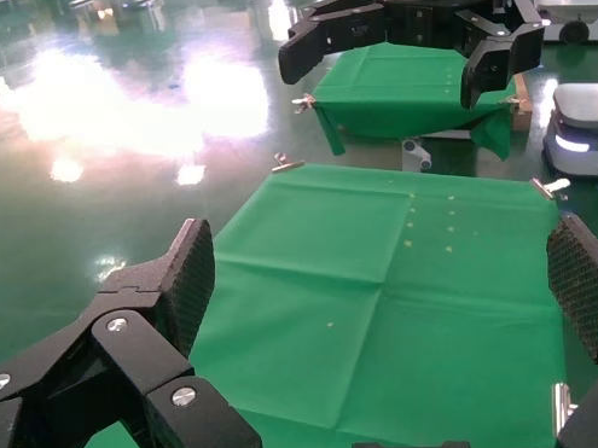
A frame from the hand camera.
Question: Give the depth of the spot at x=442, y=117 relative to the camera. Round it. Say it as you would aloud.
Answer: One hundred thirty-four centimetres

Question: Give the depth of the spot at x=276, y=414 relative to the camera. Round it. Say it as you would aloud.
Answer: Sixty-six centimetres

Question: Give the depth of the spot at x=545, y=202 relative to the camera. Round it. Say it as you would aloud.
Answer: One hundred two centimetres

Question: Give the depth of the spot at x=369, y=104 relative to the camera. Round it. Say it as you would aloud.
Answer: One hundred thirty-six centimetres

